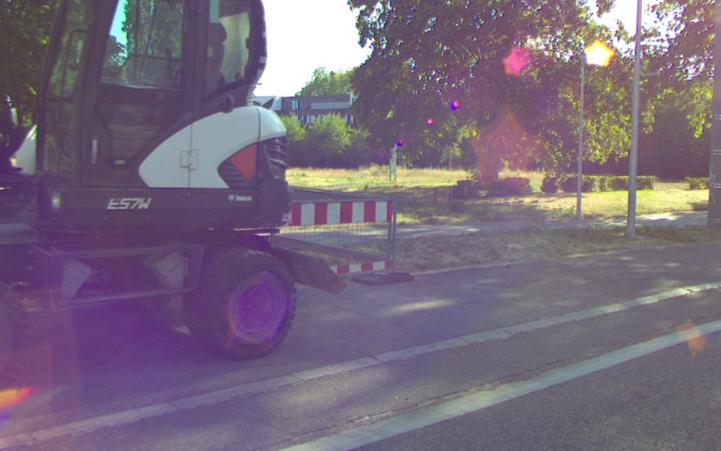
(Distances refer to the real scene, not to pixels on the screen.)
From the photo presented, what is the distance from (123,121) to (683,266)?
9.74m

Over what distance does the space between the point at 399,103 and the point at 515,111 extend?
615 cm

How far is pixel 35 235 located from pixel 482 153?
25.4 m

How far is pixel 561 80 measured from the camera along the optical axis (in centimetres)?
2953

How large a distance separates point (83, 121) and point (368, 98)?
30234 mm

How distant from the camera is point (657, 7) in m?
29.3

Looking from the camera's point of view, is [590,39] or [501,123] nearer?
[501,123]

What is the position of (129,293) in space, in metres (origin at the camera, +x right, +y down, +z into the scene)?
(-2.16, 0.61, 6.86)

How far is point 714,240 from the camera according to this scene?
16600 millimetres

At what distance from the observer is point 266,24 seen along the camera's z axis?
18.3ft

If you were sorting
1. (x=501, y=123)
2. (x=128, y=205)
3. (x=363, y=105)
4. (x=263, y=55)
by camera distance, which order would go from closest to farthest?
(x=128, y=205) → (x=263, y=55) → (x=501, y=123) → (x=363, y=105)

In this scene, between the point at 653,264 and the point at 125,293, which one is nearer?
the point at 125,293

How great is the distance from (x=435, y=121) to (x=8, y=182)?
26547 mm

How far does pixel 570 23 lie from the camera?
3150 cm

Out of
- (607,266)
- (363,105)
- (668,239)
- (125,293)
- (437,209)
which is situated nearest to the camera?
(125,293)

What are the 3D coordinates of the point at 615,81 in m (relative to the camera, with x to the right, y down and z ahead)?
(10.01, -5.48, 29.00)

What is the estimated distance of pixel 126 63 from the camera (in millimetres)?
4970

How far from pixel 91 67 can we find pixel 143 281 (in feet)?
6.65

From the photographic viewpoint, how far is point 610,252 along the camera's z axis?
1325 cm

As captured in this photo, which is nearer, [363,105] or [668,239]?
[668,239]

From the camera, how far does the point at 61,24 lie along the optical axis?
548 cm

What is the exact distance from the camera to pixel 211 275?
5551 millimetres

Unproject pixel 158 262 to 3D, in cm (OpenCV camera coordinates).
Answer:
(-152, 26, 548)
